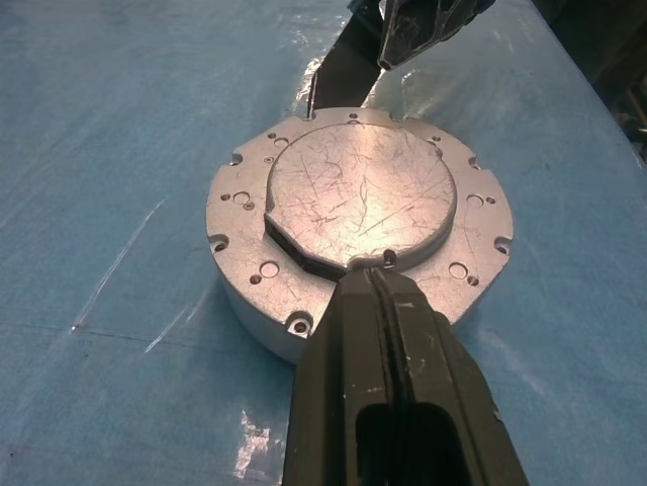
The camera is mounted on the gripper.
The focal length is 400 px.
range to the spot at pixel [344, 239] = 11.0 centimetres
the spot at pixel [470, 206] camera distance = 12.9 centimetres
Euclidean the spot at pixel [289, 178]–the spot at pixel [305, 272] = 3.2 centimetres
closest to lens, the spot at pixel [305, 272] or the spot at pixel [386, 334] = the spot at pixel [386, 334]
